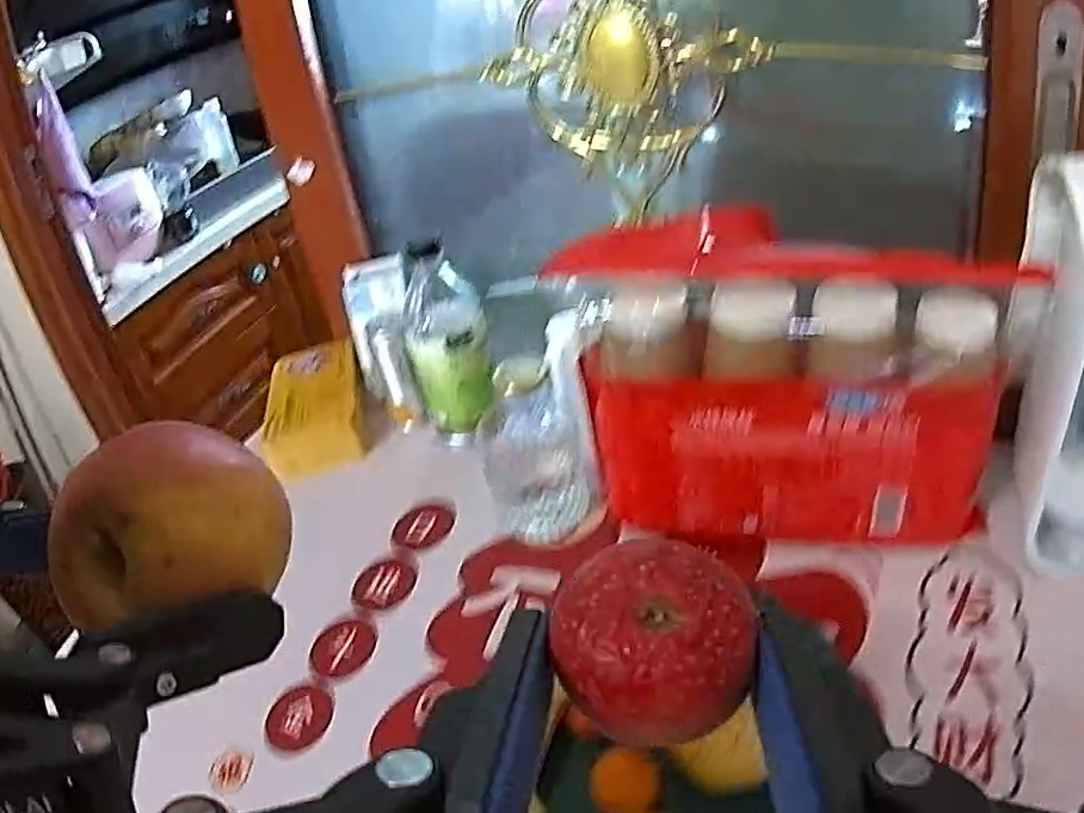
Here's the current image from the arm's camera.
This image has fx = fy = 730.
Thinking about their actual sizes, which is smaller, the bottle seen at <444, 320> or the small red bumpy fruit seen at <650, 632>?
a) the small red bumpy fruit
b) the bottle
a)
Vertical direction only, in the image: which way is the apple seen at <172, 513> from the bottle, up or down?
a) down
b) up
a)
In the wrist camera's frame, what's the left/right, up/down and forward/back translation from the bottle seen at <444, 320> to the small red bumpy fruit seen at <650, 632>?
a) 7.0 inches to the left, 5.2 inches down, 19.9 inches back
b) 7.0 inches to the left, 5.2 inches up, 19.9 inches back
c) 7.0 inches to the right, 5.2 inches down, 19.9 inches back
d) 7.0 inches to the right, 5.2 inches up, 19.9 inches back
c)
When the apple is moved to the small red bumpy fruit seen at <650, 632>, does it go right or left in the photo?
a) right
b) left
a)
If the robot picked up the bottle and carried it to the apple, would that object end up farther from the camera or closer to it than where it started?
a) closer
b) farther
a)
